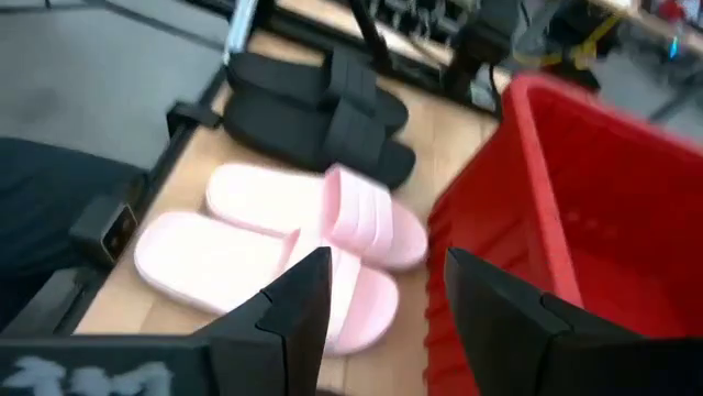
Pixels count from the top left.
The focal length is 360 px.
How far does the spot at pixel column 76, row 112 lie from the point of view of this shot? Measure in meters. 1.304 m from the camera.
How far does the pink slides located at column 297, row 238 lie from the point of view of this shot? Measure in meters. 0.360 m from the camera.
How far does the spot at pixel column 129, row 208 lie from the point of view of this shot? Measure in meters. 0.316 m from the camera.
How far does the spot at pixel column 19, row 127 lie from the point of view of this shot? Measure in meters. 1.208 m from the camera.
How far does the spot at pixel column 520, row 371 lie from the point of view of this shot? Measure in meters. 0.067 m from the camera.
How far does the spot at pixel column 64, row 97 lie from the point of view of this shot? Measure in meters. 1.326 m from the camera.
